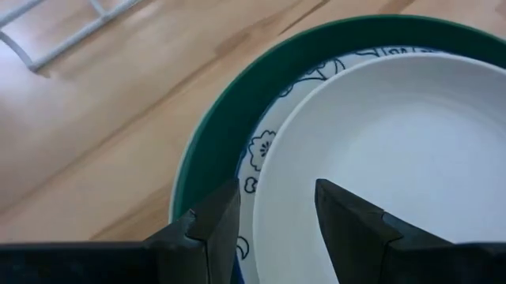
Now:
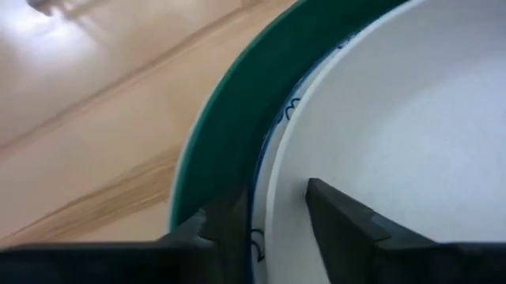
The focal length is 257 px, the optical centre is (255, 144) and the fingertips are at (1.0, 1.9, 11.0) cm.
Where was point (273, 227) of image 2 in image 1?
[259, 229]
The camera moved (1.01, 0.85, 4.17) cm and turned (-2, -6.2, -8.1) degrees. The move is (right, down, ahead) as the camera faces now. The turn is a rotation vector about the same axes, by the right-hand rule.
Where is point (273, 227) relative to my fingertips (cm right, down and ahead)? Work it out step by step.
In image 1: (259, 229)
Lens distortion: small
With the camera's turn undone = (259, 229) rotated by (2, 6.2, 8.1) degrees = (275, 221)
Shift in y = 221 - 227 = -6 px, too small to triangulate
Estimated depth ≈ 9.3 cm
Right of the camera = (x - centre x) × depth / focal length = (273 - 255) × 9.3 / 257 = 0.7 cm
Down from the camera = (y - centre y) × depth / focal length = (227 - 144) × 9.3 / 257 = 3.0 cm
From the fingertips = (right, down, depth) - fingertips = (0.7, 3.0, 9.3) - (1.0, 1.9, 11.0) = (-0.3, 1.1, -1.7) cm
Between the fingers? yes
